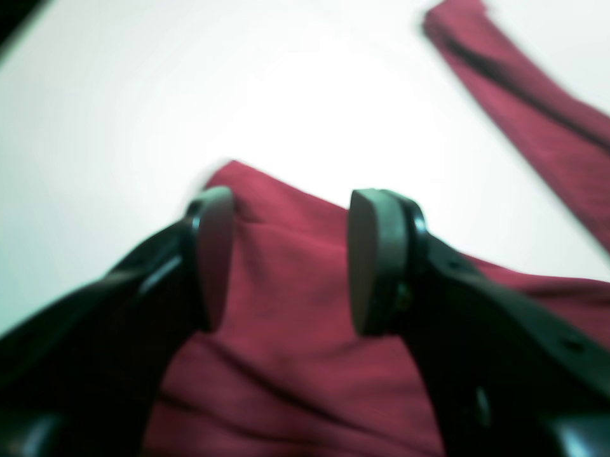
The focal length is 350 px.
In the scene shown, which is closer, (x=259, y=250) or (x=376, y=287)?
(x=376, y=287)

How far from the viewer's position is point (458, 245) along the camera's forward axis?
224 mm

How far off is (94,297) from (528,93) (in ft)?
1.070

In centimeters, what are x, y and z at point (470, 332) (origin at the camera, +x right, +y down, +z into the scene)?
(3.3, 2.1, 7.0)

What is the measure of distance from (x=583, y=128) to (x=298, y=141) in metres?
0.215

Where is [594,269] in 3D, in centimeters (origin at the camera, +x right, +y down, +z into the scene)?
(18.3, 2.6, 22.1)

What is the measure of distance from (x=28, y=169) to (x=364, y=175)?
234mm

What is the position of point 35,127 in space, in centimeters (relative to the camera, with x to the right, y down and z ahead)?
(-20.1, -7.6, 25.0)

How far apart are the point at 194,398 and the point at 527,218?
235mm

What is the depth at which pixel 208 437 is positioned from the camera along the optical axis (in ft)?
0.569

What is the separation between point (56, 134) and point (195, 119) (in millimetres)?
102

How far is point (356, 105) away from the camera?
270 millimetres

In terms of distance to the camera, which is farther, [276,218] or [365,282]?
[276,218]

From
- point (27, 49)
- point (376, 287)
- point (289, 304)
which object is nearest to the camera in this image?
point (376, 287)

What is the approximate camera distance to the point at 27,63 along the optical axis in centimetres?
27.7

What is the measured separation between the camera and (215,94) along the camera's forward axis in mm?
269

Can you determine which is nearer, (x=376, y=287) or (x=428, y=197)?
(x=376, y=287)

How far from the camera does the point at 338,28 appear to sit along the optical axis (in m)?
0.306

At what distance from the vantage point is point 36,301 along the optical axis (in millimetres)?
197

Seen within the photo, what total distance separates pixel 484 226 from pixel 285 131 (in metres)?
0.153

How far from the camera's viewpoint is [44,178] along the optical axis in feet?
0.760

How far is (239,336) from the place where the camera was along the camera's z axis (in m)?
0.194

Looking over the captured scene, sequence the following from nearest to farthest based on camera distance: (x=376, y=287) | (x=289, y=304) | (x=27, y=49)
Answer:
(x=376, y=287)
(x=289, y=304)
(x=27, y=49)
